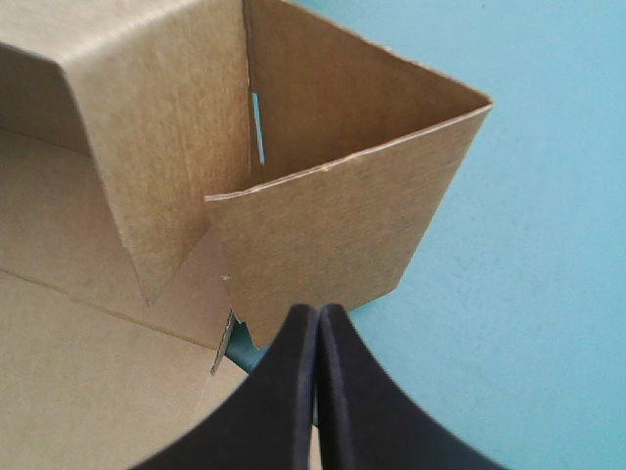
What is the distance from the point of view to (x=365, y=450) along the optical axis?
0.206 feet

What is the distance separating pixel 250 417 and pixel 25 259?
35.9cm

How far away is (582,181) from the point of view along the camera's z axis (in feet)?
1.245

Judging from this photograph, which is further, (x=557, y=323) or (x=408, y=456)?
(x=557, y=323)

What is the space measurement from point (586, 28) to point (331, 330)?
42.5 cm

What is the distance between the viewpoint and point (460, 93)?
21.0 cm

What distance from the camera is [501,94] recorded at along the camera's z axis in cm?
39.8

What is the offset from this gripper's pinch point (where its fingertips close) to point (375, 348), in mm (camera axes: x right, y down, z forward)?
(44, 66, 226)

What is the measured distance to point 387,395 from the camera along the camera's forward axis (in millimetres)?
79

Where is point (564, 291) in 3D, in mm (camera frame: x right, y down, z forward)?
(186, 58, 359)

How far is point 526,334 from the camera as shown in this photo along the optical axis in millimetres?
351

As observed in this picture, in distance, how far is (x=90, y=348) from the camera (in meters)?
0.349

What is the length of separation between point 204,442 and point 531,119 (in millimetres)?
394

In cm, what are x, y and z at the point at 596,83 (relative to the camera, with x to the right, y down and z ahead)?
(23.3, -10.5, 40.0)

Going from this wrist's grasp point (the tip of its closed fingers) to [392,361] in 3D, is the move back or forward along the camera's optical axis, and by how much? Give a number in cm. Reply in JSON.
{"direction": "forward", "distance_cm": 22.4}

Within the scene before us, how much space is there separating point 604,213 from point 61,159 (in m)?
0.425

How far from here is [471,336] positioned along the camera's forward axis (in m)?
0.351

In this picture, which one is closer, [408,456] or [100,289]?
[408,456]

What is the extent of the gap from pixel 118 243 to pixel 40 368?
0.332ft

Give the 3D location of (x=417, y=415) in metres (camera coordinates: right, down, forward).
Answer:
(0.016, 0.031, 0.073)

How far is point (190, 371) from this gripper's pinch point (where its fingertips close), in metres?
0.251

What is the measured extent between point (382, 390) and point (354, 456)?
21 mm

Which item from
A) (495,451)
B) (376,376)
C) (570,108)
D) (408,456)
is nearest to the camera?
(408,456)

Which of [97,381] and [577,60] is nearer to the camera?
[97,381]

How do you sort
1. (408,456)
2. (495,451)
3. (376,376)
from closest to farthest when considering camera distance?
(408,456), (376,376), (495,451)

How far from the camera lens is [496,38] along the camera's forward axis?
1.346ft

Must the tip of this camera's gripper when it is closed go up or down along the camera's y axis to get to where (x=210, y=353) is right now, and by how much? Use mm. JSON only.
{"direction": "down", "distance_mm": 69}
